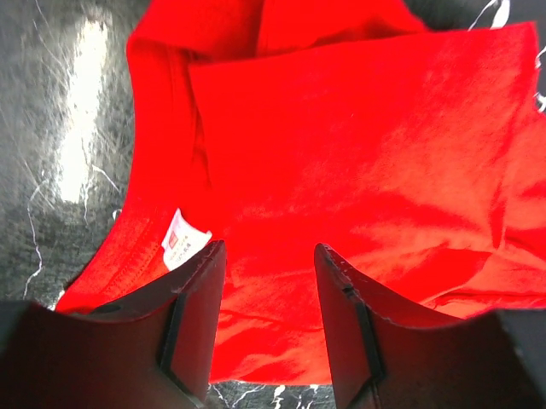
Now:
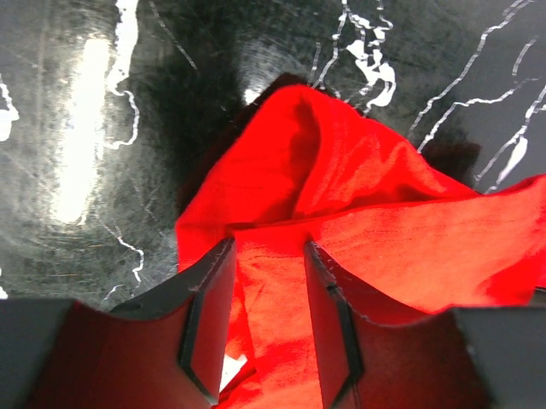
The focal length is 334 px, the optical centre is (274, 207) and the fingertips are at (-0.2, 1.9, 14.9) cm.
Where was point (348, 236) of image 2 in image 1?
[317, 82]
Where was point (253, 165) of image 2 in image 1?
out of view
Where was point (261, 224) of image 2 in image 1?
[221, 60]
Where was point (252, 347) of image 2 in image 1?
[221, 226]
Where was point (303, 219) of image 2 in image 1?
[268, 57]
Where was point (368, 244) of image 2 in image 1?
[340, 94]
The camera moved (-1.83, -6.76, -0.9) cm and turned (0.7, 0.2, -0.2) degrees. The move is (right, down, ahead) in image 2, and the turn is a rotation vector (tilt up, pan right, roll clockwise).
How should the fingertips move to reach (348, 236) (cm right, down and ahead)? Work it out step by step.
In image 1: (317, 82)
Lens distortion: small
With the camera's turn undone = (317, 82) rotated by (-0.7, -0.2, 0.2) degrees = (316, 87)
Disparity in y = 87 - 236 = -149 px
Pixels from centre = 87 - 207 = -120 px
Depth = (focal length * move down - pixels from centre * move ahead) / disparity = (334 * (-6.76) - (-120) * (-0.9)) / (-149) = (-2257.84 - 108) / (-149) = -2365.84 / (-149) = 15.9 cm
Right of the camera = (x - centre x) * depth / focal length = (348 - 274) * 15.9 / 334 = 3.5 cm
Down from the camera = (y - centre y) * depth / focal length = (236 - 207) * 15.9 / 334 = 1.4 cm
From the fingertips = (right, down, depth) - fingertips = (3.5, 1.4, 15.9) - (-0.2, 1.9, 14.9) = (3.7, -0.5, 1.0) cm
Between the fingers? maybe
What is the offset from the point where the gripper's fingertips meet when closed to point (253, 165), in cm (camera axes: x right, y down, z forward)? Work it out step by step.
In image 1: out of view, so can't triangulate
Depth: about 13.0 cm
Right of the camera = (x - centre x) * depth / focal length = (253 - 274) * 13.0 / 334 = -0.8 cm
Down from the camera = (y - centre y) * depth / focal length = (165 - 207) * 13.0 / 334 = -1.6 cm
From the fingertips = (right, down, depth) - fingertips = (-0.8, -1.6, 13.0) - (-0.2, 1.9, 14.9) = (-0.6, -3.5, -1.9) cm
Between the fingers? no
